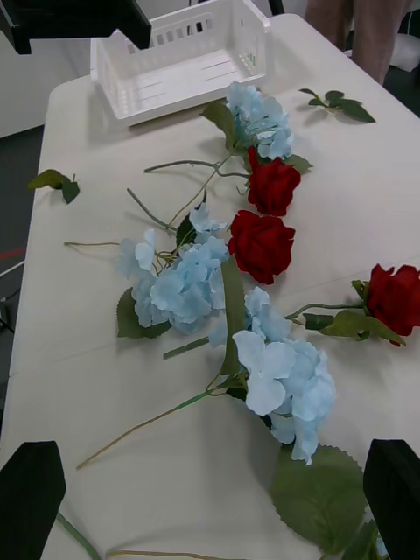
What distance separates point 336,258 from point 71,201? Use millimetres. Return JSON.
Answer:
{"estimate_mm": 485}
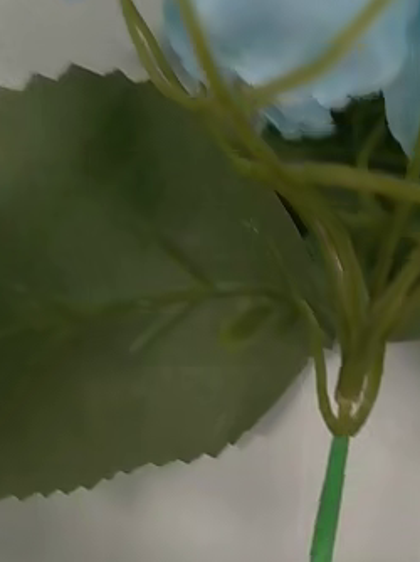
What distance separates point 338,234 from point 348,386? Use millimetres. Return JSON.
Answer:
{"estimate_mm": 25}
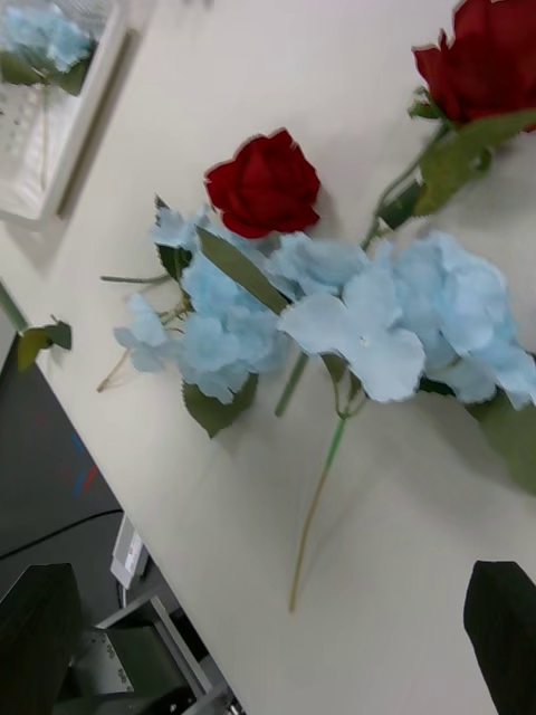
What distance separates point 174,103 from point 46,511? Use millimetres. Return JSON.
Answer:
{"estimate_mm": 2143}
